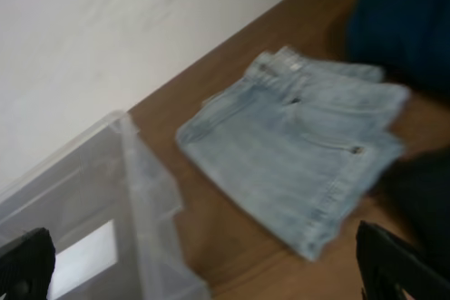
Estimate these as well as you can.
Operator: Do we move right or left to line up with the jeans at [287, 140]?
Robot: right
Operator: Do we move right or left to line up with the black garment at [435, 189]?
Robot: right
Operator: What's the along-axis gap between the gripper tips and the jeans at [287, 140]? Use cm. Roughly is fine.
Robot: 24 centimetres
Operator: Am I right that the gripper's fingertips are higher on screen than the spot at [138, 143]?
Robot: no
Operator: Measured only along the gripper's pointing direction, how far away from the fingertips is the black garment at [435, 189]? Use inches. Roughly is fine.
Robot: 5 inches
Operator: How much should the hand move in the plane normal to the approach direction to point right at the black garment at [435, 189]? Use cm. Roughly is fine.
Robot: right: 20 centimetres, down: 7 centimetres
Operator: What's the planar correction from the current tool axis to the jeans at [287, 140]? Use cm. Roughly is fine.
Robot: right: 11 centimetres, down: 8 centimetres
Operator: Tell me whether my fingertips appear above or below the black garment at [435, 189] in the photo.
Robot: below
